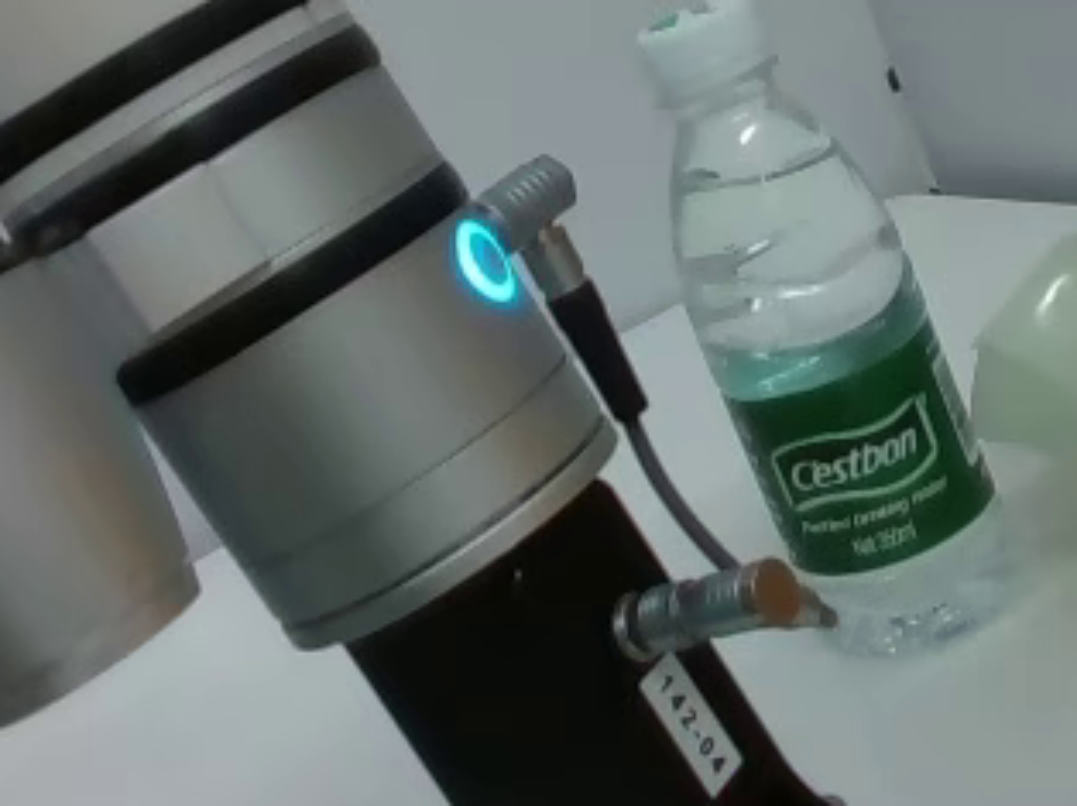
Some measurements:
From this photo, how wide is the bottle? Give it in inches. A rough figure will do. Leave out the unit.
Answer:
2
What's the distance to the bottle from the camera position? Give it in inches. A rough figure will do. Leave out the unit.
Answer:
21
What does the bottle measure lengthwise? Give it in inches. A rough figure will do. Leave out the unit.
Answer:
7
